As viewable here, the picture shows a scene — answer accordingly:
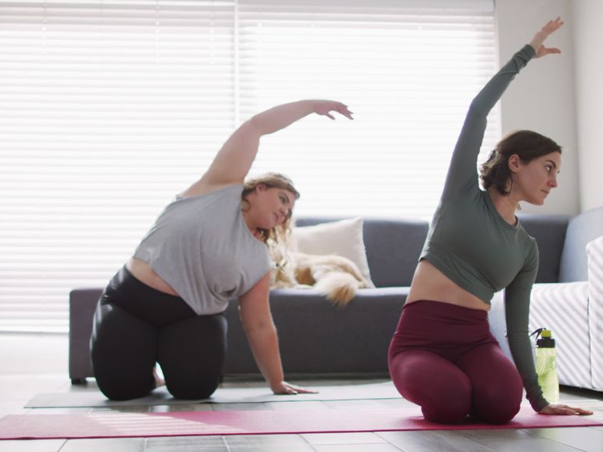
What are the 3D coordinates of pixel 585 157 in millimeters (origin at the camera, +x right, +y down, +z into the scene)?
(1634, -394, 4865)

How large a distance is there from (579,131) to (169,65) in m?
2.42

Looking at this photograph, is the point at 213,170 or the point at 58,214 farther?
the point at 58,214

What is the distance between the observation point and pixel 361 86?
199 inches

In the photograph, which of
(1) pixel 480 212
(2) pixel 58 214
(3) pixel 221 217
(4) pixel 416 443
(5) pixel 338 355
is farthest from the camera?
(2) pixel 58 214

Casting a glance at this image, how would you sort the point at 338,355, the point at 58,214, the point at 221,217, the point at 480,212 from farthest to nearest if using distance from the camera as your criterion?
the point at 58,214, the point at 338,355, the point at 221,217, the point at 480,212

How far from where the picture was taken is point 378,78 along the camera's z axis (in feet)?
16.6

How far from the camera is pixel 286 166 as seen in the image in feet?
16.2

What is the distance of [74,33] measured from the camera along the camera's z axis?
16.0ft

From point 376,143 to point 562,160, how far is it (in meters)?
1.09

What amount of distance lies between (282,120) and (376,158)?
89.8 inches

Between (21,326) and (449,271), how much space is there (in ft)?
10.2

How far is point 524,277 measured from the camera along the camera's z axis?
2330 millimetres

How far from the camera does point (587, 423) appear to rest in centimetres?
216

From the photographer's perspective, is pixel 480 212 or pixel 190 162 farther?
pixel 190 162

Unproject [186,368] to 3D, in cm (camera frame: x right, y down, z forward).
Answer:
(-39, 48, 287)

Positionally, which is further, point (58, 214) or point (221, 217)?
point (58, 214)

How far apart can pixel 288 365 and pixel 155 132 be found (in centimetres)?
170

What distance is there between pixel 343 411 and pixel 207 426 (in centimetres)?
49

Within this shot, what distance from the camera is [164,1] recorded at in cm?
492

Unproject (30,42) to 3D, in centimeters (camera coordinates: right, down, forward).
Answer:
(-154, -104, 482)

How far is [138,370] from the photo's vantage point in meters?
2.86

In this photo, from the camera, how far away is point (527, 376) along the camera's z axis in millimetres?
2273
